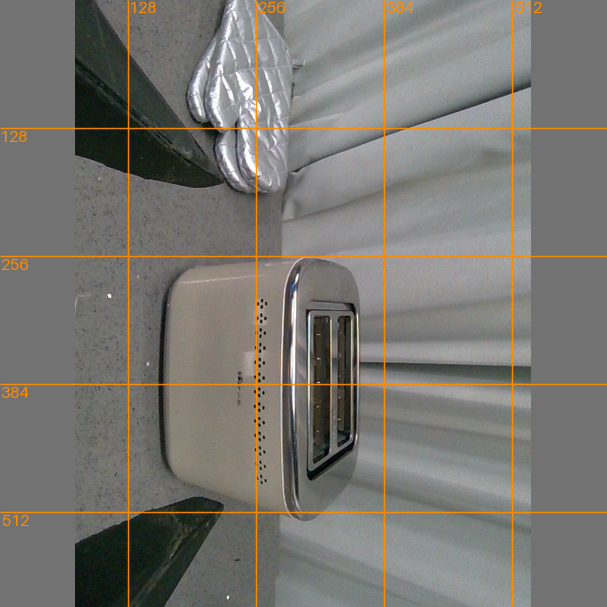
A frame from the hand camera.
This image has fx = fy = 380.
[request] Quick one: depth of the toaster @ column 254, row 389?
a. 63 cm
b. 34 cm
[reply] b
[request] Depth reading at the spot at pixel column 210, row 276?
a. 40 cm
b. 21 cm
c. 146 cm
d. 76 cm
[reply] a
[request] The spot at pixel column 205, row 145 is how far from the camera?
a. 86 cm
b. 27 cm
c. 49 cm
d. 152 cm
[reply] c
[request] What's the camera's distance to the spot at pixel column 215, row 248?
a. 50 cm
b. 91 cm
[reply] a
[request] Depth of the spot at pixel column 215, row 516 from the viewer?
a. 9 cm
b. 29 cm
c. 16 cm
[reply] a
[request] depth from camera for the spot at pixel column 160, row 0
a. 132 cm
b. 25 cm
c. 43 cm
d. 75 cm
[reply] c
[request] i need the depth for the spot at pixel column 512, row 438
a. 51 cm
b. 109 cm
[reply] a
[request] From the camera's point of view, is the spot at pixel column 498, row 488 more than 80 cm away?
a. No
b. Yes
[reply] a
